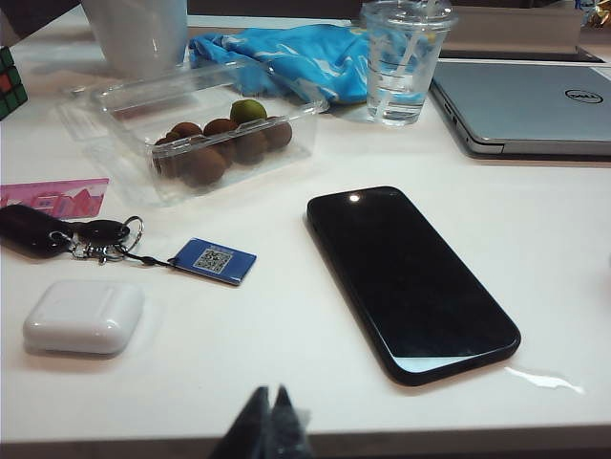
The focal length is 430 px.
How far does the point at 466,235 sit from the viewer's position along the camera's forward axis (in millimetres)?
328

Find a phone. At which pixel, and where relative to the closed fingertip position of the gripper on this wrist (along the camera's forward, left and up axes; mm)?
(411, 283), offset (178, -71, 5)

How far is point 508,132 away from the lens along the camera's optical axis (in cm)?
42.0

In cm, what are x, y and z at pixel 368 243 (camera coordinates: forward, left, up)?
(30.1, -3.9, -0.9)

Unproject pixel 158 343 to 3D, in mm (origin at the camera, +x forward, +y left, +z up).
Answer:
(243, 86, -63)

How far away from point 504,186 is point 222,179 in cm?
24.5

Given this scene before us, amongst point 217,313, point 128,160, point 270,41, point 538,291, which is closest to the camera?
point 217,313

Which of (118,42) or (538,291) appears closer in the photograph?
(538,291)

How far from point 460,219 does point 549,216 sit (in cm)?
7.4

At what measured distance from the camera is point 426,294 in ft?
0.877

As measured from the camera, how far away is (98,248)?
0.299m

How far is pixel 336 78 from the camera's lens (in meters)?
0.497

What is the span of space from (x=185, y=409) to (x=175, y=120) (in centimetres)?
33.7

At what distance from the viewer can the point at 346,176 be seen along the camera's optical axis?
38.9 centimetres

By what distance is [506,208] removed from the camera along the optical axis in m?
0.357

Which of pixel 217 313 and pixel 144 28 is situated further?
pixel 144 28

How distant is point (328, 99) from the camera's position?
488mm

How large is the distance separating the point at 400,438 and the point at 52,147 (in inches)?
15.49
